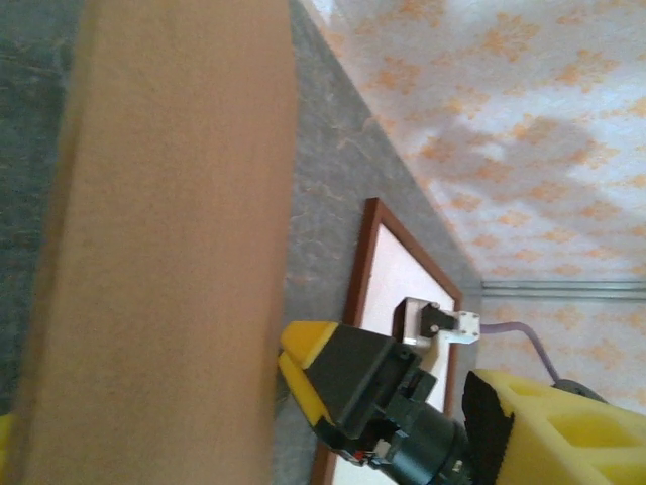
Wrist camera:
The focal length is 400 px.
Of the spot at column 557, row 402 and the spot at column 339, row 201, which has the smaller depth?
spot at column 557, row 402
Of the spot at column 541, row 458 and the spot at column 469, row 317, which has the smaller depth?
spot at column 541, row 458
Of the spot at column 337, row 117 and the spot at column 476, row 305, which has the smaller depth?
spot at column 337, row 117
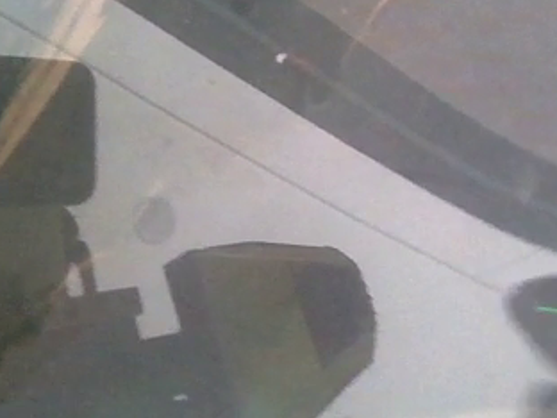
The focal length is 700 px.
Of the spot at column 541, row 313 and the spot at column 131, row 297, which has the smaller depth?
spot at column 131, row 297
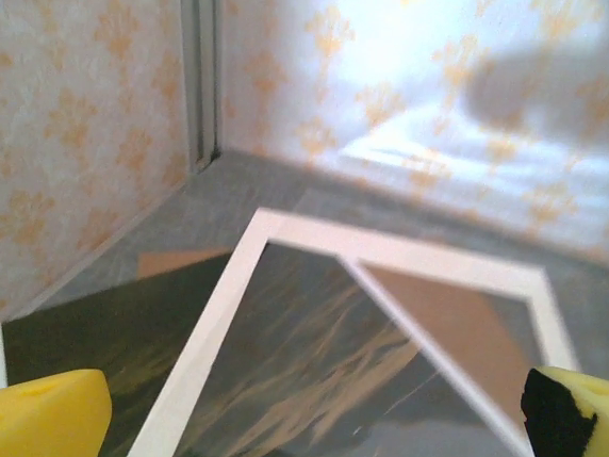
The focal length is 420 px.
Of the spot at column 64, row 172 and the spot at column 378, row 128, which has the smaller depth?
spot at column 64, row 172
